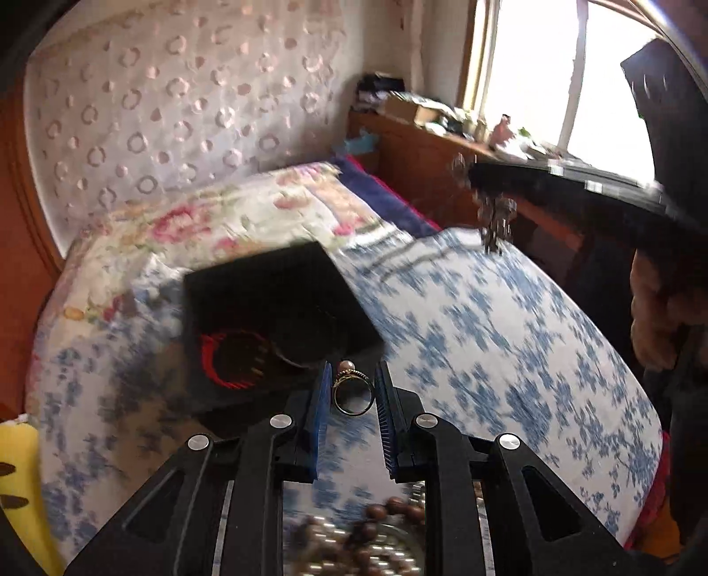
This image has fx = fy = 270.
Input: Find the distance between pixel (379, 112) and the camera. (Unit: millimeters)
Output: 1598 mm
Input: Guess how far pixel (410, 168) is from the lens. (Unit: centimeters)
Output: 154.8 cm
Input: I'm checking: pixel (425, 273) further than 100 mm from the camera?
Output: yes
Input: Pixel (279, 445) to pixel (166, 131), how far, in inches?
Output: 79.0 in
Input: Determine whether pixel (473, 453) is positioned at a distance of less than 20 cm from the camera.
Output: yes
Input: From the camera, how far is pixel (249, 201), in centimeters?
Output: 99.8 cm
